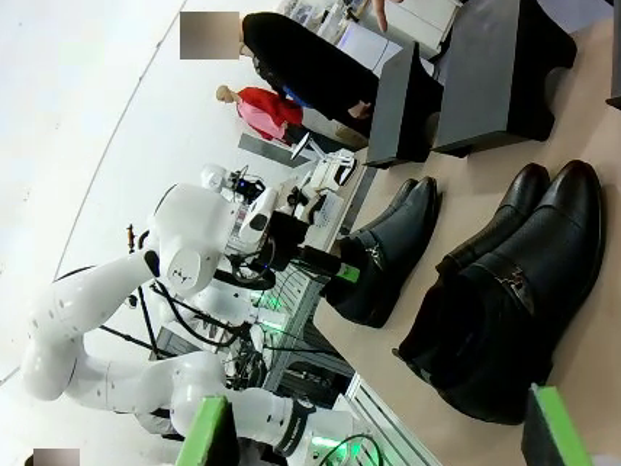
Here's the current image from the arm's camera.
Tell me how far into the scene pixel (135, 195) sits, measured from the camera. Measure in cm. It's 456.0 cm away.
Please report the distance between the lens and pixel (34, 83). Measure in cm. 405.6 cm, roughly.
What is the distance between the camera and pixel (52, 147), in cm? Maybe 422.3 cm.
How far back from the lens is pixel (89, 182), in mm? 4360 mm from the camera.
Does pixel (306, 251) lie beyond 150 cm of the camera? no
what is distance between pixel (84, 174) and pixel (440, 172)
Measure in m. approx 4.130 m
